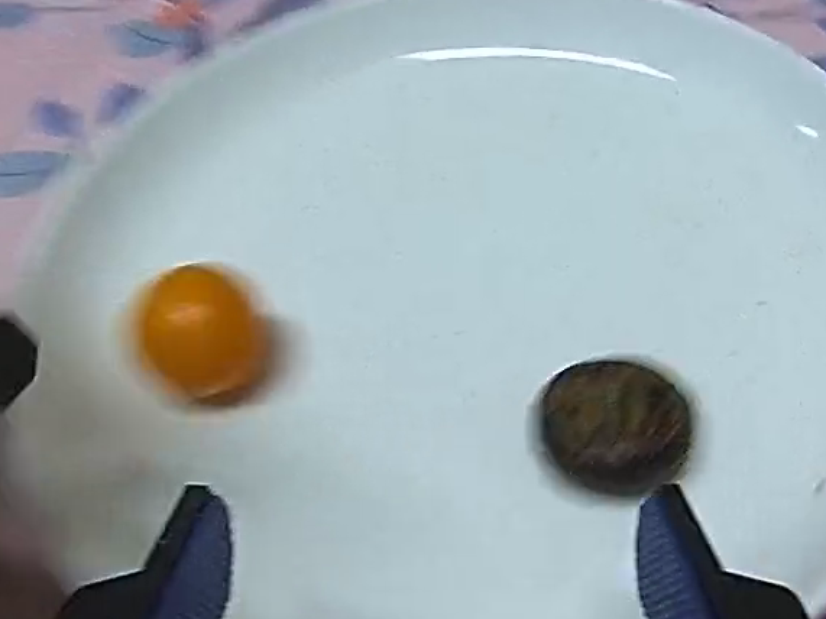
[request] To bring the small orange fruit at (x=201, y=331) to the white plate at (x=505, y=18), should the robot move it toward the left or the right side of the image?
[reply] right
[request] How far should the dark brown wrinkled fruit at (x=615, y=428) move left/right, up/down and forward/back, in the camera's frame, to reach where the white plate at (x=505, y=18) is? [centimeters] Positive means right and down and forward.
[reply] [-1.5, -12.7, +11.7]
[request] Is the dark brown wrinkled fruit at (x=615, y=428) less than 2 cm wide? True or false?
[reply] false
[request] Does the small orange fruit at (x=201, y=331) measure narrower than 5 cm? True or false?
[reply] true
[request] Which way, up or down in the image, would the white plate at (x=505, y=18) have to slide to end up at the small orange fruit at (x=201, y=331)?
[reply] down
